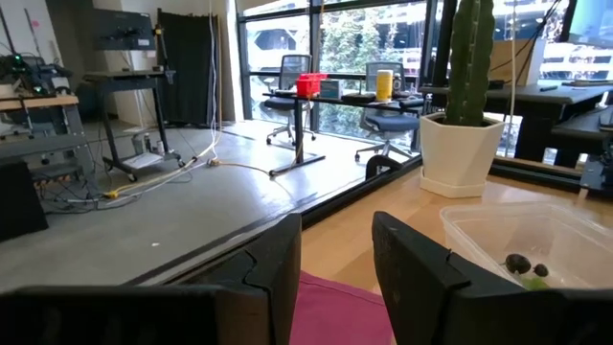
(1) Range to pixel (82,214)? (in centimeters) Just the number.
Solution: 210.9
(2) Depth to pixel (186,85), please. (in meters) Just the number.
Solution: 3.776
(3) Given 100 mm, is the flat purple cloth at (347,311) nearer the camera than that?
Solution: no
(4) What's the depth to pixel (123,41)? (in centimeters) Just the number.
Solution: 245.4
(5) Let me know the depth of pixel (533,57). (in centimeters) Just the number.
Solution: 101.3
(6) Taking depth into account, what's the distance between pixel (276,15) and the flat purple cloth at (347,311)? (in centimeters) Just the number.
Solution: 420.9
